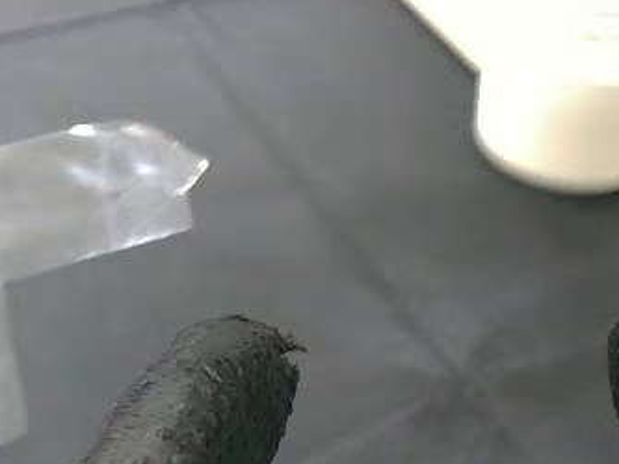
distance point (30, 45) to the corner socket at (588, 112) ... 182 millimetres
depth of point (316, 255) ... 188 millimetres
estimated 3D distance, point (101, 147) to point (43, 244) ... 41 millimetres
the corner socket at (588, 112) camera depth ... 182 millimetres
